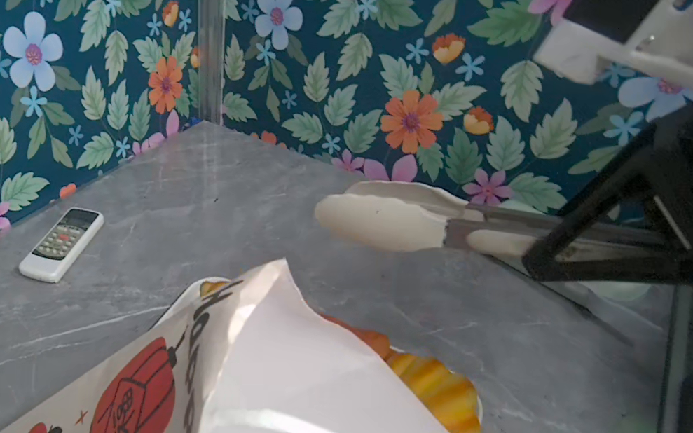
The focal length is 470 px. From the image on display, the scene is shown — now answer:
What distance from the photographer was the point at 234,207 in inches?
26.11

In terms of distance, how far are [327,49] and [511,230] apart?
1.802 feet

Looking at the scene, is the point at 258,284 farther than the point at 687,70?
No

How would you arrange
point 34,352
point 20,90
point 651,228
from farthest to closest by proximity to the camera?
point 20,90 > point 34,352 > point 651,228

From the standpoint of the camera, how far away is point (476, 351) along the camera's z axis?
1.742ft

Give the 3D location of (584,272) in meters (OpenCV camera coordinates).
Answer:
(0.124, 0.033, 0.314)

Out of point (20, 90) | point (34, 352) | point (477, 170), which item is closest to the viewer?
point (34, 352)

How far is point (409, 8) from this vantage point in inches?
29.13

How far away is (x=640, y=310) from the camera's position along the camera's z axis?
0.630 m

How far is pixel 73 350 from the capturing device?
16.23 inches

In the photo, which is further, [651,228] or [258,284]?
[651,228]

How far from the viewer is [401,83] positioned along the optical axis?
0.782 metres

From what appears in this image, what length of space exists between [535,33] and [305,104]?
32.4cm

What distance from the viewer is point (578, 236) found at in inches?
12.16

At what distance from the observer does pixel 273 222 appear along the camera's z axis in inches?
25.73

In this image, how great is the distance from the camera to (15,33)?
0.524 meters

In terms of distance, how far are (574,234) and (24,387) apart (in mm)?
439

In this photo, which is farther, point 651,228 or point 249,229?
point 249,229

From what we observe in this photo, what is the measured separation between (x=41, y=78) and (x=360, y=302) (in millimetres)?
496

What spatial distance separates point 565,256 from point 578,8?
0.119m

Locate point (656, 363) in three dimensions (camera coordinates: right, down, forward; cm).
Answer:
(28.8, 14.2, 56.6)

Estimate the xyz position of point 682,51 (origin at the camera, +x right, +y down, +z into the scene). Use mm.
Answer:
(139, -64, 282)

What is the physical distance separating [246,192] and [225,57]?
0.302 meters
